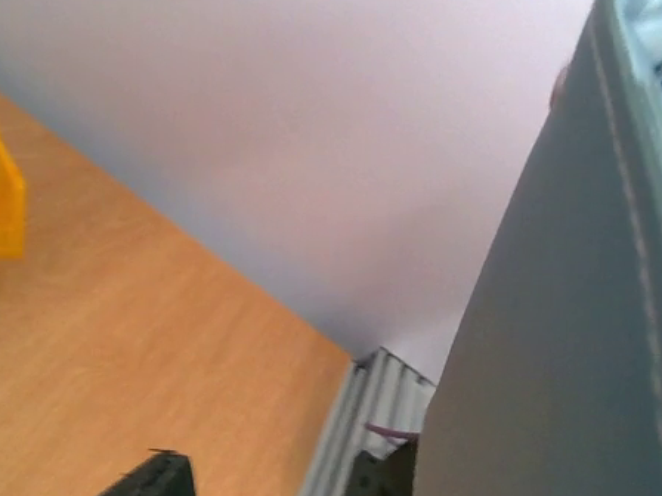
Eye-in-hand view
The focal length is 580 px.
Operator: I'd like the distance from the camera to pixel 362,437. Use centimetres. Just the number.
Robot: 66.5
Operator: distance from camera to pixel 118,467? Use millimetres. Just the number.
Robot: 468
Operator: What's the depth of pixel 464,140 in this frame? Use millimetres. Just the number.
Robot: 686
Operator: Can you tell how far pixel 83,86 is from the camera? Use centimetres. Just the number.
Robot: 77.8
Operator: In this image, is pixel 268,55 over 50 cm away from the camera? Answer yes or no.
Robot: Yes.
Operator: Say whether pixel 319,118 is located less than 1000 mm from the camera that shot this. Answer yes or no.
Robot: Yes.
